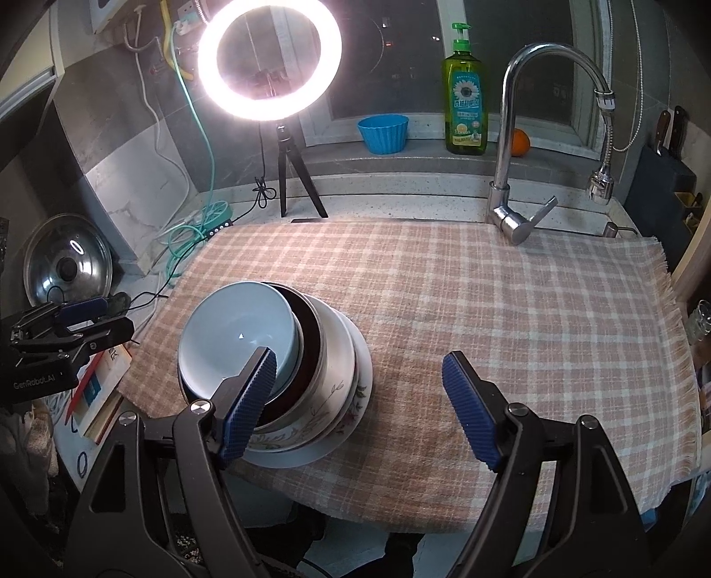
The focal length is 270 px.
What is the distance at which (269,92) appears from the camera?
38.5cm

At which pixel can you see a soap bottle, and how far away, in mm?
[464, 102], 408 mm

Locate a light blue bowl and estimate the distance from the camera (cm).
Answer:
(235, 329), 22.2 cm

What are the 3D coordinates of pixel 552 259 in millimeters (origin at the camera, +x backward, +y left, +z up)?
(-347, -304, 35)

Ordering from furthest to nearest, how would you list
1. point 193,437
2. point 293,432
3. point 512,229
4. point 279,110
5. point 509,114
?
point 279,110 → point 512,229 → point 509,114 → point 293,432 → point 193,437

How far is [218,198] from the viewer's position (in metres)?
0.71

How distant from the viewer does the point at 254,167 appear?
2.048ft

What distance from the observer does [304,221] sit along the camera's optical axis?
57.1cm

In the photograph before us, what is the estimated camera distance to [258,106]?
0.40m

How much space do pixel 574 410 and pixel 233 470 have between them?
15.37 inches

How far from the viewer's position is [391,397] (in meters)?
0.27

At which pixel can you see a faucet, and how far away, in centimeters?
[499, 202], 38.0 centimeters

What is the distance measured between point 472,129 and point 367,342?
0.45 m

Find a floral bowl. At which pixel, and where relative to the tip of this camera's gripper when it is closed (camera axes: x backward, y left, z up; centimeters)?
(329, 400), offset (-12.0, 2.8, -8.0)

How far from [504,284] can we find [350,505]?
32.7 cm

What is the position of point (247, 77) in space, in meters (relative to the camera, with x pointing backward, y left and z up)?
(-0.403, 0.218, 0.410)

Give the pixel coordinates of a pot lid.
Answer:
(67, 267)

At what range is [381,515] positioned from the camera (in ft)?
0.62

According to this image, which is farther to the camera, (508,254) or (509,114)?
(508,254)

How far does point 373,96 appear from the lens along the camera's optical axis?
1.803 feet

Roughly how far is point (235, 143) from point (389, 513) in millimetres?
768

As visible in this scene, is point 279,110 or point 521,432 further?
point 279,110
